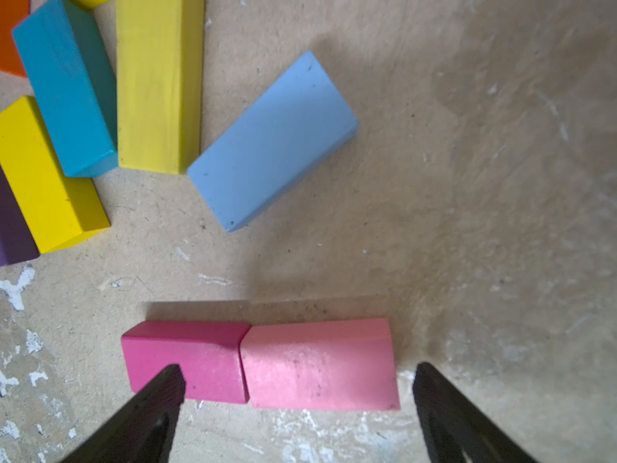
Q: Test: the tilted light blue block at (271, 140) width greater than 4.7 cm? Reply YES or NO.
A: NO
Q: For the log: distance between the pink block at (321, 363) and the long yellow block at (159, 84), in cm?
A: approximately 11.7 cm
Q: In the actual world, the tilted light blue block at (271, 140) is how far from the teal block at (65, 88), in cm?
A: approximately 9.0 cm
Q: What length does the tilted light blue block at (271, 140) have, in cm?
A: approximately 6.0 cm
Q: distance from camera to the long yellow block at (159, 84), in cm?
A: approximately 9.9 cm
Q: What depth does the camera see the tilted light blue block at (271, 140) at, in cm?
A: approximately 9.3 cm
